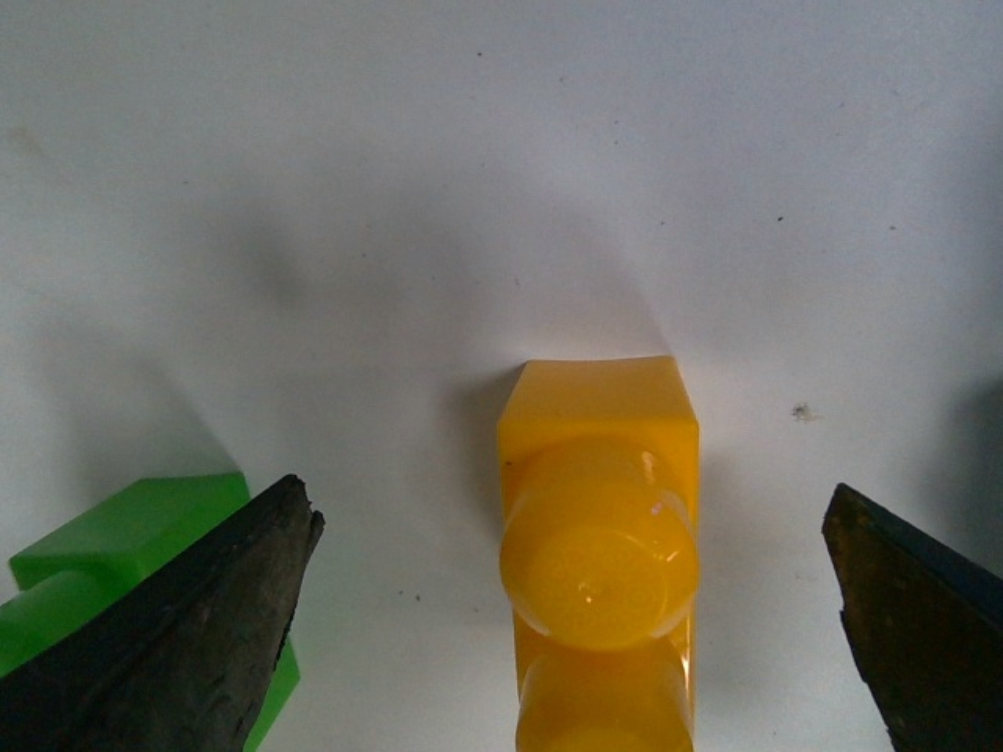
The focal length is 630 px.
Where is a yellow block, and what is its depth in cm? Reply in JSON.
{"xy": [597, 434], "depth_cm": 9.4}
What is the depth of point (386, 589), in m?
0.153
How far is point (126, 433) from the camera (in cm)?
15.3
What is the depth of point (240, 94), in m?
0.126
